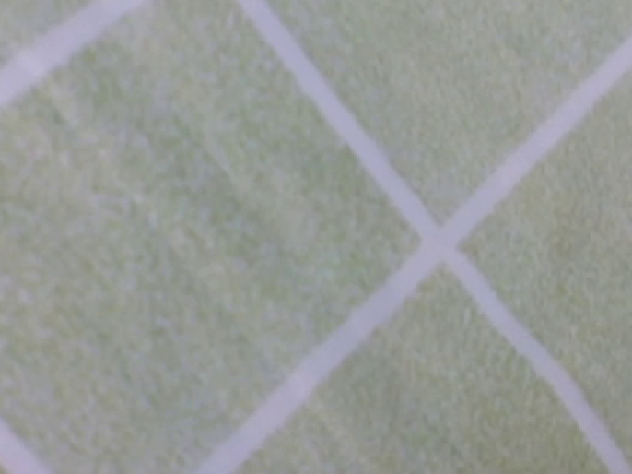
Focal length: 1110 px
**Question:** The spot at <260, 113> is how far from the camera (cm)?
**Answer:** It's roughly 11.3 centimetres from the lens.

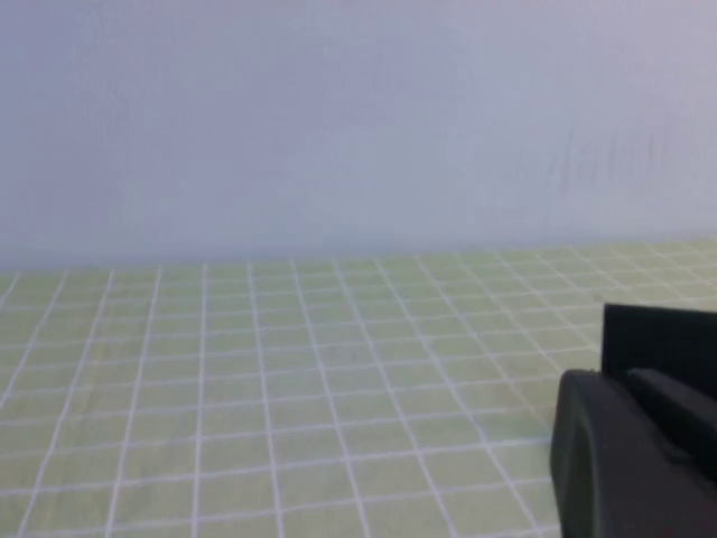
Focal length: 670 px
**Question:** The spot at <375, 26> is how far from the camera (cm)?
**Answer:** It's roughly 73.5 centimetres from the lens.

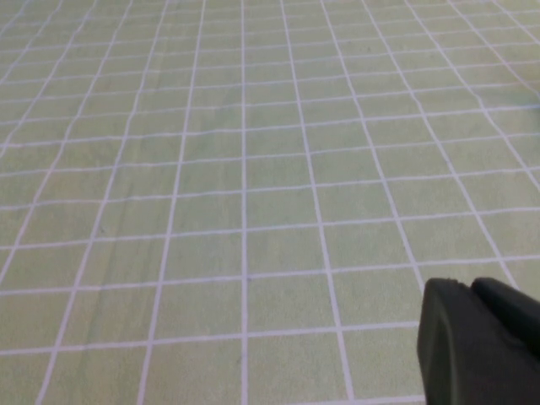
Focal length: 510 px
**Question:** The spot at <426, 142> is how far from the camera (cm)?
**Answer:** It's roughly 42.4 centimetres from the lens.

